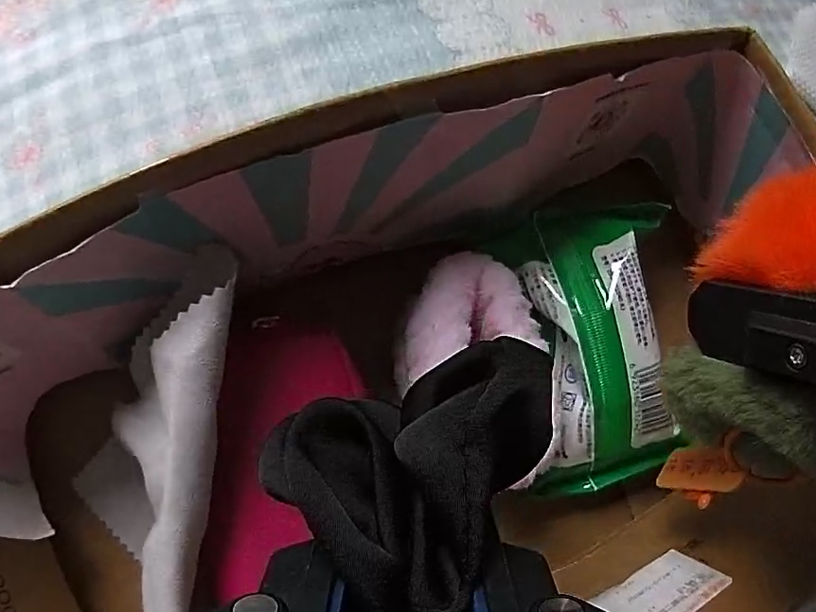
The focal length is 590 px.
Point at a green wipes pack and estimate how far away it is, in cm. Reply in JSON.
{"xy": [575, 263], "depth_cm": 19.4}
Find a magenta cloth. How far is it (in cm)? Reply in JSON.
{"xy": [279, 366], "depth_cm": 17.5}
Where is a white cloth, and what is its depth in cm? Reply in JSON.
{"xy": [174, 366], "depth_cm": 14.2}
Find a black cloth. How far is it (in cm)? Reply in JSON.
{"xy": [396, 490], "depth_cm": 9.2}
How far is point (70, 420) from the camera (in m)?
0.191
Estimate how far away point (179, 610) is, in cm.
14.6
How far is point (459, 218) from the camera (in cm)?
20.4
